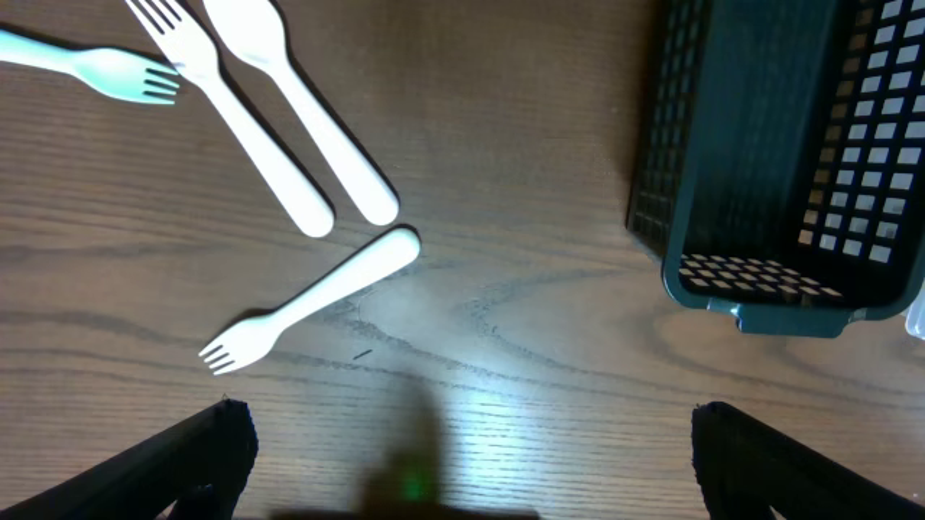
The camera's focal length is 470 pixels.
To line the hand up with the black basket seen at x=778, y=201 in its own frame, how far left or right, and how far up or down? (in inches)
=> right 7.8 / down 0.9
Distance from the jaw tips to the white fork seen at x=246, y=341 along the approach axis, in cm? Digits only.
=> 17.2
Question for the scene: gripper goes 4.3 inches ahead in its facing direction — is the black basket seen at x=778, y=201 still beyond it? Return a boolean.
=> True
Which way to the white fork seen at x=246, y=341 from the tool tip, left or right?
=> left
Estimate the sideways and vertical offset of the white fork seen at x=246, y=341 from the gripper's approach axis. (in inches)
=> left 5.5 / down 4.1
